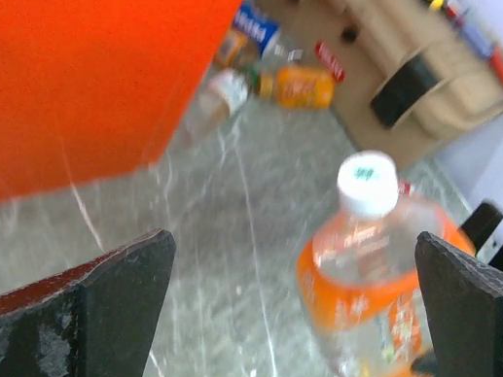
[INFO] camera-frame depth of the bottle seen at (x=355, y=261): 22.7 cm
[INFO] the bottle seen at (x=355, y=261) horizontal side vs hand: Right
